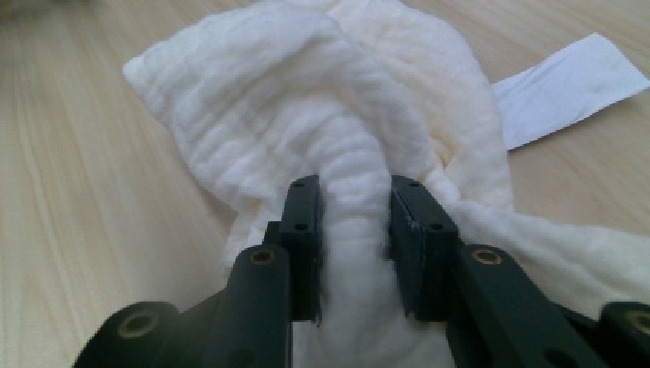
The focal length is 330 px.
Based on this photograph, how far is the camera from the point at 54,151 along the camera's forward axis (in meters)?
0.168

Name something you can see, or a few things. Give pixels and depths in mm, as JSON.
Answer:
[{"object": "white label", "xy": [567, 85], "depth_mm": 123}, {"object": "cloth", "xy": [321, 115], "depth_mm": 110}]

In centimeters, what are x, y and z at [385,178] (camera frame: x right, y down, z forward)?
(1.8, -0.1, 9.9)

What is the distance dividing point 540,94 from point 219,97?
0.116m

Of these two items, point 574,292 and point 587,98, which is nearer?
point 574,292

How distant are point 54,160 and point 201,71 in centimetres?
11.3

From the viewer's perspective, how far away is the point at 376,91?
10.7 centimetres

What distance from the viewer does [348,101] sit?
11.2cm

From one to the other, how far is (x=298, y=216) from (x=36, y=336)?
0.121 meters

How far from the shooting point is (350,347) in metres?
0.079

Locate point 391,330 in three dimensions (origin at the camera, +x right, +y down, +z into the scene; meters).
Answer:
(0.016, 0.035, 0.080)

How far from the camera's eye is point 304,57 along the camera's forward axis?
10.7 centimetres

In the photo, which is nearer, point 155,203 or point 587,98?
point 587,98

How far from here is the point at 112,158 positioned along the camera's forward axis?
156mm

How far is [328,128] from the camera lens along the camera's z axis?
0.108m

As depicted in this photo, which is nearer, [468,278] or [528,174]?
[468,278]

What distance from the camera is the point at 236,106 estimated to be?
112 millimetres
